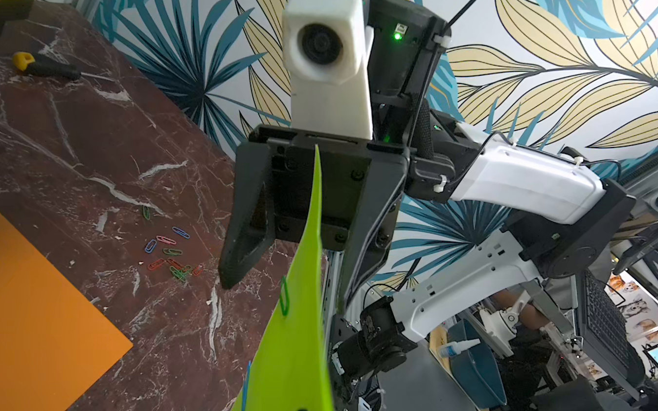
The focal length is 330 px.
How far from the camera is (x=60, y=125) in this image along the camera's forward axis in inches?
17.44

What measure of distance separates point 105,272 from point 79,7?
579 mm

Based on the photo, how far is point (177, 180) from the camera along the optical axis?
556mm

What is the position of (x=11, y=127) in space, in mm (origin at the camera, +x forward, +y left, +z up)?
(387, 387, 89)

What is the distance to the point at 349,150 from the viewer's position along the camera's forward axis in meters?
0.195

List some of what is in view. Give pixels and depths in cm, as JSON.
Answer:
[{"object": "screwdriver", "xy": [45, 65], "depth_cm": 46.1}]

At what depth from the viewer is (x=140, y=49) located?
70.2cm

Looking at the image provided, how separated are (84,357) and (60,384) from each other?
0.029m

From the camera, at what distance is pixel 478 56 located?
2.140ft

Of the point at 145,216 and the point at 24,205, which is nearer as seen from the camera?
the point at 24,205

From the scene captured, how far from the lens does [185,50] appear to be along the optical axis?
0.695 meters

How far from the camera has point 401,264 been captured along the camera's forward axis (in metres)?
0.856

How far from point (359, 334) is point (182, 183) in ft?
1.282

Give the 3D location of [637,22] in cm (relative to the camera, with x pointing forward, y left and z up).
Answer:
(61.3, -51.9, 28.7)

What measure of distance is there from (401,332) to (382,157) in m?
0.364

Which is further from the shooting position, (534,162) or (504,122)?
(504,122)

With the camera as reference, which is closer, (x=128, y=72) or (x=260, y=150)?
(x=260, y=150)

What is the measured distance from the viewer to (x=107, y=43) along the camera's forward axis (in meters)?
0.652
